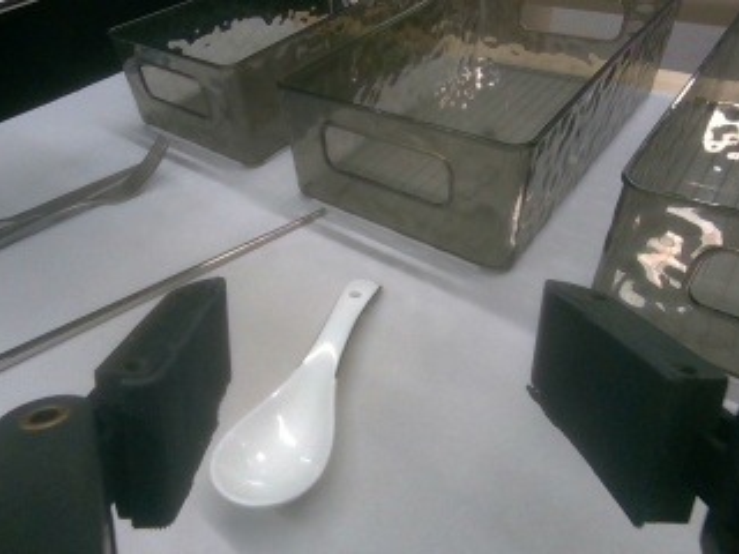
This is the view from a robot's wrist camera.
How far away does the spoon at column 294, row 416 sit from the point where this was shot? About 209mm
What's the spatial distance between the spoon at column 294, row 416 and the spot at column 569, row 171? About 206mm
How far off is the spot at column 566, row 453 from whoever took this picture? About 201mm
How far away from the viewer does the spot at column 622, row 245 sit? About 212mm
